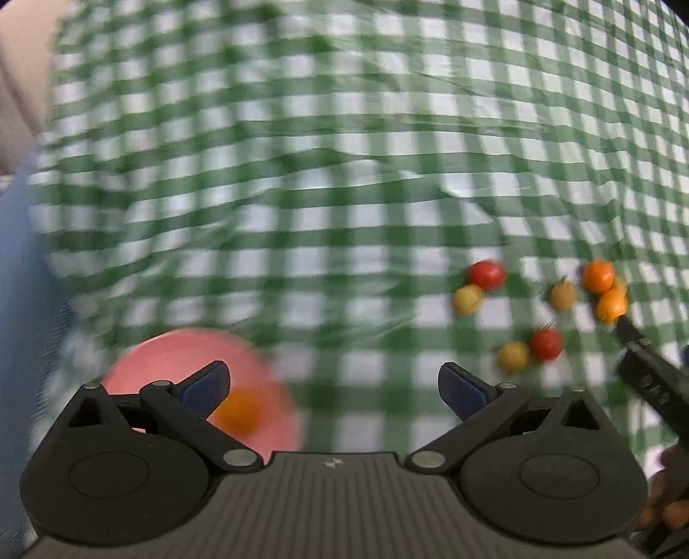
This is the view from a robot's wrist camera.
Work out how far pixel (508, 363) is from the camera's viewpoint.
Close to 0.236 m.

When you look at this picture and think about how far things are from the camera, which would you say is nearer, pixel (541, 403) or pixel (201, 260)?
It looks like pixel (541, 403) is nearer.

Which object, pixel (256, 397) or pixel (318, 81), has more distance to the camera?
It would be pixel (318, 81).

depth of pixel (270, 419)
Depth: 0.226 m.

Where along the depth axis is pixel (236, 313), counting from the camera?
Somewhere near 0.298 m.

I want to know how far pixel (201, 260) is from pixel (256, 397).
Close to 0.176 m.

